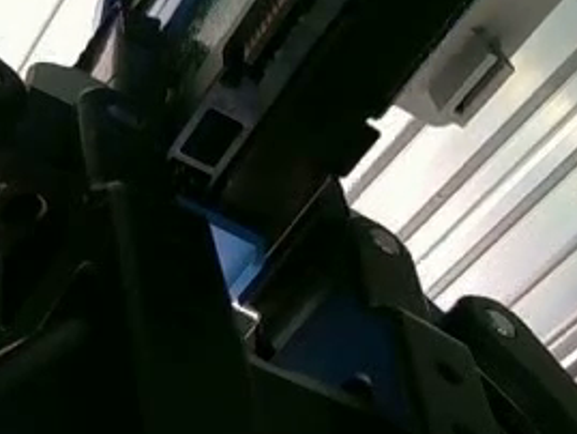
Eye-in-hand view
* **the spot at pixel x=316, y=164 depth:** 12.4cm.
* **farther one between the spot at pixel x=82, y=102 and the spot at pixel x=211, y=312:** The spot at pixel x=82, y=102.
* **the spot at pixel x=13, y=243 or the spot at pixel x=490, y=123 farther away:** The spot at pixel x=490, y=123.
* **depth reading for the spot at pixel x=395, y=295:** 11.9cm.
* **estimated depth of the spot at pixel x=385, y=190:** 45.8cm.
